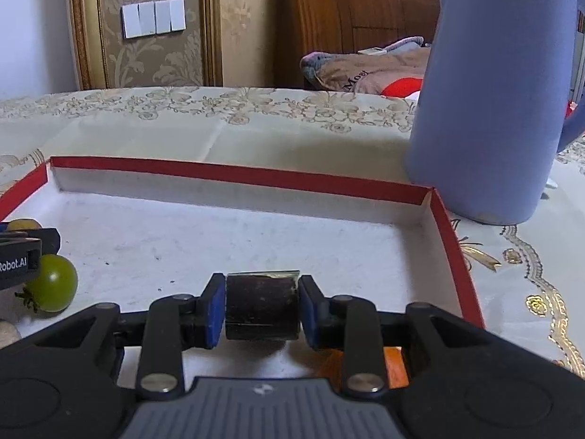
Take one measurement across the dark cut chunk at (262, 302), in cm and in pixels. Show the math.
Real span ~ 2.7 cm
Edge pixels: (262, 271), (262, 340)
Span in pixels = 340 - 271 = 69 px
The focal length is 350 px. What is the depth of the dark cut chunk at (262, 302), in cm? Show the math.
Depth = focal length * real span / span in pixels = 350 * 2.7 / 69 = 13.7 cm
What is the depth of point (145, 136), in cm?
38.3
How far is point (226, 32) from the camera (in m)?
1.00
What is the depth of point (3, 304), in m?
0.18
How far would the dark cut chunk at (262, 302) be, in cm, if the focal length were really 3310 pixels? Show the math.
Depth = focal length * real span / span in pixels = 3310 * 2.7 / 69 = 129.5 cm
